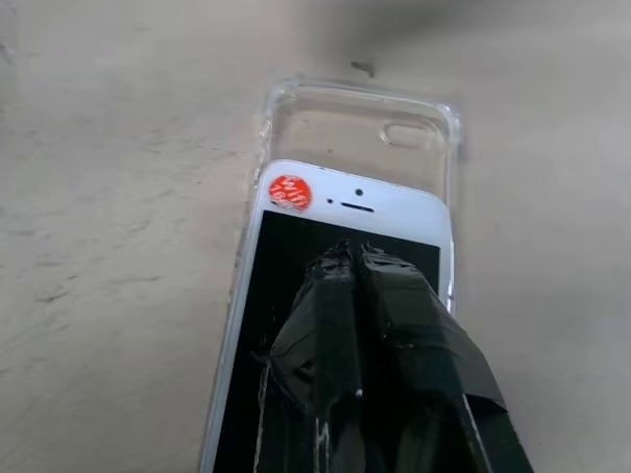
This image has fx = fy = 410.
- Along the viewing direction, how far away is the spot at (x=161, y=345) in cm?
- Maybe 10.3 cm.
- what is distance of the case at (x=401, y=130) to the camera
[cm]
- The depth is 12.1 cm.
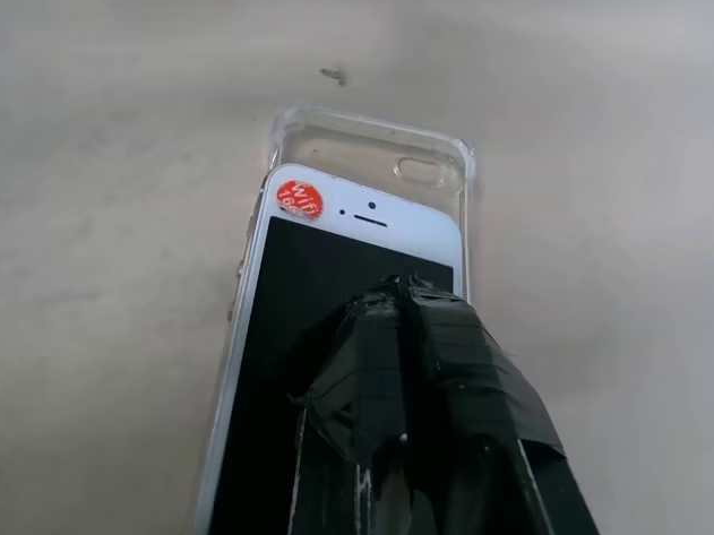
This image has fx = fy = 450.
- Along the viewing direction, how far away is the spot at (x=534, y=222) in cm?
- Maybe 13.2 cm.
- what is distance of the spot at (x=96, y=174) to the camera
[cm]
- The depth is 10.5 cm.
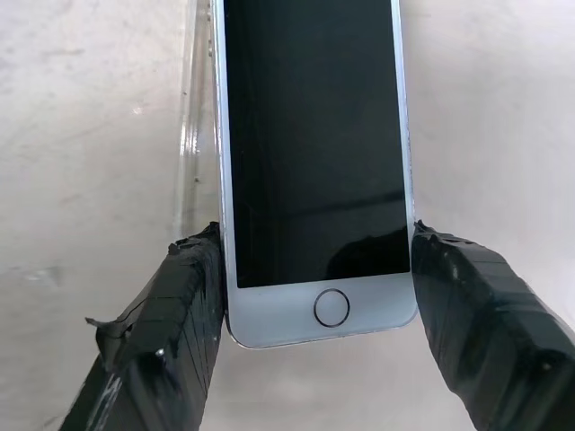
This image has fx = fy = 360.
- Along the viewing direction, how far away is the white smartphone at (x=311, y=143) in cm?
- Maybe 9.5 cm.
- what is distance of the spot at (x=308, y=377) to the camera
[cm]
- The depth is 11.2 cm.
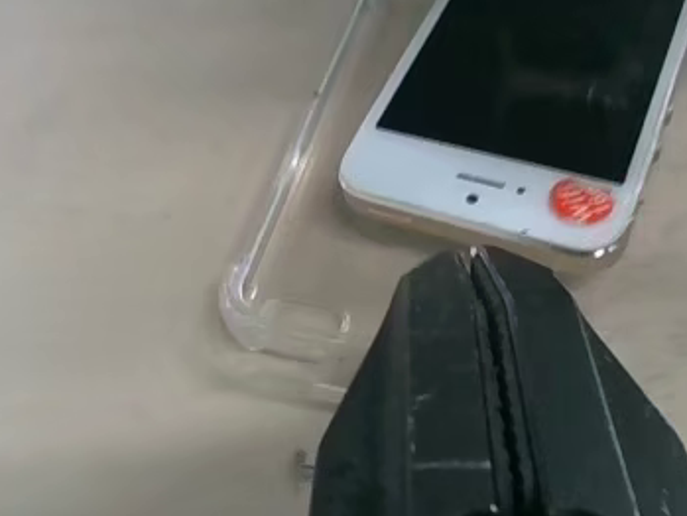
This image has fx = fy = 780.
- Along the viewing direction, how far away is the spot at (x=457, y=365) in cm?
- Maybe 7.0 cm.
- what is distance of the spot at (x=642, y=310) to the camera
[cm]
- The depth is 13.7 cm.
